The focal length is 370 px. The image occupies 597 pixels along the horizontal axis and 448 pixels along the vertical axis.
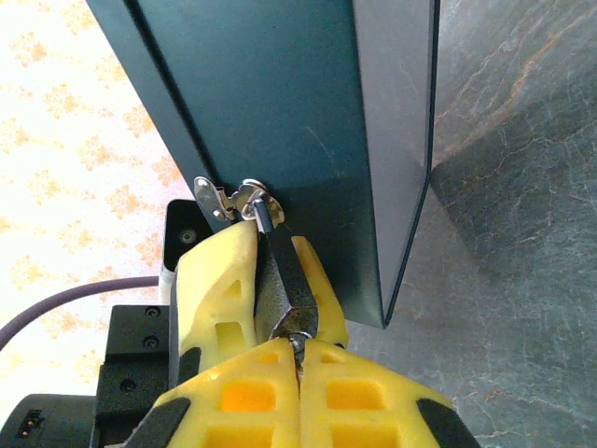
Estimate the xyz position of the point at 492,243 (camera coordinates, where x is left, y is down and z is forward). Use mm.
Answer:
(-95, 11, 182)

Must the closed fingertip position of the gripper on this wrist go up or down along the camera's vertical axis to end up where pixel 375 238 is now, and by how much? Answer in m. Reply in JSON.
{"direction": "up", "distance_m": 0.029}

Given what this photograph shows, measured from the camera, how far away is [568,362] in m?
0.136

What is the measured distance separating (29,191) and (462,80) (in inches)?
25.52

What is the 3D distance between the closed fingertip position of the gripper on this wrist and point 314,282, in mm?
23

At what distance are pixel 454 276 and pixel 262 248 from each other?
0.460 feet

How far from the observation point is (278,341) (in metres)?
0.088

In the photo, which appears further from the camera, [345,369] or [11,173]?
[11,173]

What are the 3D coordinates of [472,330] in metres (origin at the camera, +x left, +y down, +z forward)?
(-0.086, 0.056, 0.184)

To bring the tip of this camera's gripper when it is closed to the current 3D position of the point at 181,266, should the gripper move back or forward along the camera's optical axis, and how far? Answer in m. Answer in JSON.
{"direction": "forward", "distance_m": 0.025}

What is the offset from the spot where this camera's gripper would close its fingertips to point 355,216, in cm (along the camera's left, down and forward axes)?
(-1.7, -3.7, 2.2)

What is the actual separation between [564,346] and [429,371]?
0.086 metres

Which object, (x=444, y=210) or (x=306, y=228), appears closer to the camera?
(x=306, y=228)

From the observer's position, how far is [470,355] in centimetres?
18.2

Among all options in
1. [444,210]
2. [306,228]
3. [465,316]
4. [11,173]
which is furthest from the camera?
[11,173]

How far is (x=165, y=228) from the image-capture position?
7.34 inches

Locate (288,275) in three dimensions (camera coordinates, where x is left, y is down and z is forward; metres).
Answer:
(0.004, 0.014, 0.094)

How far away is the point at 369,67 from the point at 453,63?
0.188m

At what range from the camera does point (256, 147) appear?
11.4 centimetres

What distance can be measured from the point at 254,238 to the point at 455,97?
191mm

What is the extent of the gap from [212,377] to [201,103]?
0.079m

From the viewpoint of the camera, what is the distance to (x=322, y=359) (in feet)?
0.264

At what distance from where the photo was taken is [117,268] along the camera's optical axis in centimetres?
61.8

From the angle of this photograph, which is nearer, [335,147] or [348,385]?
[348,385]

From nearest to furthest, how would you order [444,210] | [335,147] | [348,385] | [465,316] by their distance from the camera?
[348,385] → [335,147] → [465,316] → [444,210]

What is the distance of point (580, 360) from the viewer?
0.132m

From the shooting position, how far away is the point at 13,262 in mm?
579
